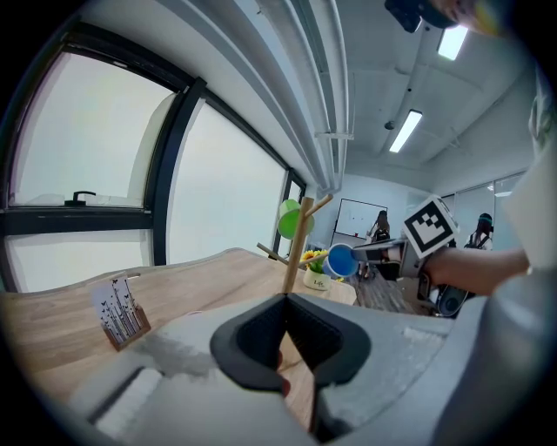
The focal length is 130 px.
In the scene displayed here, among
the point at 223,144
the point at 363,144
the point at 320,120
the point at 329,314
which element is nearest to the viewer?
the point at 329,314

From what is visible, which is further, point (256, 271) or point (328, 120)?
point (328, 120)

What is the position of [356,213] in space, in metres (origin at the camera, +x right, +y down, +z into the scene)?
(1.843, -0.324, 3.054)

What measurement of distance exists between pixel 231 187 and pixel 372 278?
3573mm

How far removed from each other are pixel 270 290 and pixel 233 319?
47.4 centimetres

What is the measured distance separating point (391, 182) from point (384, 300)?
2836 mm

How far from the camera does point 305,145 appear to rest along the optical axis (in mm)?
1585

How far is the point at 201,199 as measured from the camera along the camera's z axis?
0.898m

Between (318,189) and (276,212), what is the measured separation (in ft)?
4.638

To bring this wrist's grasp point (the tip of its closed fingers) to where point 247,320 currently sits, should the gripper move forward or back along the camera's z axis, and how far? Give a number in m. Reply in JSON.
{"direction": "back", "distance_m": 0.047}

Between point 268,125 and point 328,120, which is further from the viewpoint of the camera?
point 328,120

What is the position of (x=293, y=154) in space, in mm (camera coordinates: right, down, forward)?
(132, -898, 1512)

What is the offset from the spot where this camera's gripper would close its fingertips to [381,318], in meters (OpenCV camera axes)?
(0.044, -0.005, -0.059)

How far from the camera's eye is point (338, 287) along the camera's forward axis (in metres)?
0.611

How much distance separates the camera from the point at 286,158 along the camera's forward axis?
1.704 meters

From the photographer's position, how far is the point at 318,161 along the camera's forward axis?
6.599 ft

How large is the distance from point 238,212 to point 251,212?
233 mm

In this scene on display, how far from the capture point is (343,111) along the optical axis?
2.808 feet

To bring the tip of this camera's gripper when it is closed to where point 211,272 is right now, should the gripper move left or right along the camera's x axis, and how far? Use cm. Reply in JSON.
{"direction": "left", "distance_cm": 32.3}

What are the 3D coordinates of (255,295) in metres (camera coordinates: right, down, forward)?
(-0.100, 0.251, 0.440)

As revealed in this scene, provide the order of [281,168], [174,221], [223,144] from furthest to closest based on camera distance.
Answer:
[281,168], [223,144], [174,221]

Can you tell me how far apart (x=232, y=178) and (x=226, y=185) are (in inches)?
4.02

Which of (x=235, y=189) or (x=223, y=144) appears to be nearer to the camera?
(x=223, y=144)

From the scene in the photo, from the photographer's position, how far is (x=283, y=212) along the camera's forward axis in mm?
259

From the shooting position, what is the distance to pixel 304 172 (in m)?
2.090

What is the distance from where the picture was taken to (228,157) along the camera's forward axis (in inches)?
39.90

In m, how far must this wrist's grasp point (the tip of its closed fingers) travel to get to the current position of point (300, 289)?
0.486
